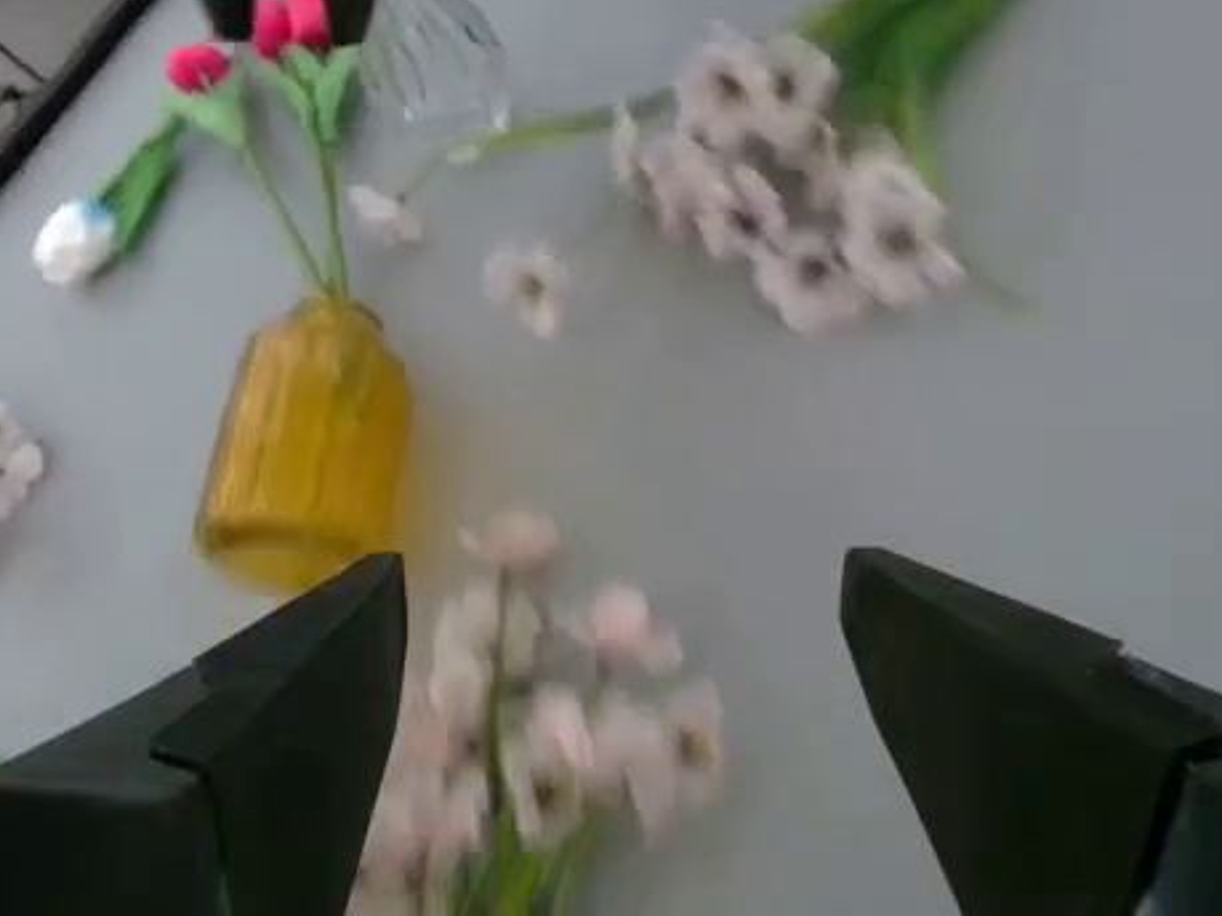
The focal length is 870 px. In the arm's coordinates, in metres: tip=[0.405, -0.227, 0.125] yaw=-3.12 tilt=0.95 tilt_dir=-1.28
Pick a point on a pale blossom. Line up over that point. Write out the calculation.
Pale blossom: at (523, 267)
Going straight down, the gripper lands at: (767, 780)
Offset right in the picture ≈ -0.053 m
Offset up in the picture ≈ 0.157 m
Picture right, in the arm's axes = (cos(yaw), sin(yaw)) = (cos(-3.12), sin(-3.12)) = (-1.000, -0.022)
Picture up, in the arm's axes = (-sin(yaw), cos(yaw)) = (0.022, -1.000)
Move = offset right · picture right + offset up · picture up = -0.053 · (-1.000, -0.022) + 0.157 · (0.022, -1.000) = (0.056, -0.156) m
New position = tip + move = (0.405, -0.227) + (0.056, -0.156) = (0.461, -0.383) m
Length of the move = √(0.056² + (-0.156)²) = 0.166 m
Lined up already (within 0.02 m)? 0.166 ≥ 0.02, so no
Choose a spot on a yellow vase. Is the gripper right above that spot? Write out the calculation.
Yellow vase: at (299, 501)
Going straight down, the gripper lands at: (767, 780)
Offset right in the picture ≈ -0.118 m
Offset up in the picture ≈ 0.078 m
Picture right, in the arm's axes = (cos(yaw), sin(yaw)) = (cos(-3.12), sin(-3.12)) = (-1.000, -0.022)
Picture up, in the arm's axes = (-sin(yaw), cos(yaw)) = (0.022, -1.000)
Move = offset right · picture right + offset up · picture up = -0.118 · (-1.000, -0.022) + 0.078 · (0.022, -1.000) = (0.120, -0.075) m
New position = tip + move = (0.405, -0.227) + (0.120, -0.075) = (0.525, -0.302) m
Length of the move = √(0.120² + (-0.075)²) = 0.142 m
Lined up (within 0.02 m)? 0.142 ≥ 0.02, so no
